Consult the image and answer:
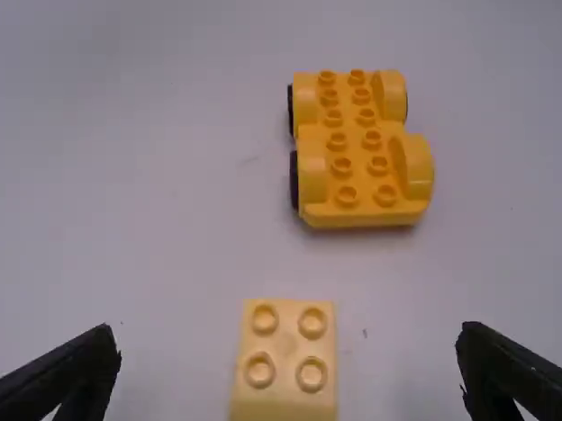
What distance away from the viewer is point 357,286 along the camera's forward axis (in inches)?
5.68

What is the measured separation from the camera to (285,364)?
10.7 centimetres

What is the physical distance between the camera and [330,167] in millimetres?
152

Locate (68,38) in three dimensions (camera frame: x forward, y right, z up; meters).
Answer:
(0.262, -0.157, 0.128)

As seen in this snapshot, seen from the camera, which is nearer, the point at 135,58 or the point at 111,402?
the point at 111,402

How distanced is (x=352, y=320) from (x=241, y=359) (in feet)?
0.161

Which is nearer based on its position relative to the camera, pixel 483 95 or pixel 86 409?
pixel 86 409

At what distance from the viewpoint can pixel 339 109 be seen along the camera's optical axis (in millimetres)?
177

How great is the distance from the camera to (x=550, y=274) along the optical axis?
144 mm

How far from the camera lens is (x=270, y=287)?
0.477ft

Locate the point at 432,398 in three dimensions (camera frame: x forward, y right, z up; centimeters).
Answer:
(12.0, 5.3, -6.6)

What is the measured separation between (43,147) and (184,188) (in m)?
0.090

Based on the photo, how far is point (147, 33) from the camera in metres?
0.262

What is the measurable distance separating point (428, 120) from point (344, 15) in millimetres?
127

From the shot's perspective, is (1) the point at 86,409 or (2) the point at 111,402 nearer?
(1) the point at 86,409

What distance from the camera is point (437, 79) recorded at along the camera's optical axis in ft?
0.726

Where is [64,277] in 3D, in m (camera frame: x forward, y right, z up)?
(0.151, -0.093, -0.029)

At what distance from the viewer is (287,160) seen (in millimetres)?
185

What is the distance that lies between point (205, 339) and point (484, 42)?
0.868 feet

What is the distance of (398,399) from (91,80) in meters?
0.250

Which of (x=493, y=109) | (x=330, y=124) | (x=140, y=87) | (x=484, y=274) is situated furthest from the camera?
(x=140, y=87)

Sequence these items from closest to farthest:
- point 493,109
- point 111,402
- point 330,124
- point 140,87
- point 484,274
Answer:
point 111,402 → point 484,274 → point 330,124 → point 493,109 → point 140,87

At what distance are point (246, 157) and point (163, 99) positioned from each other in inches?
2.91
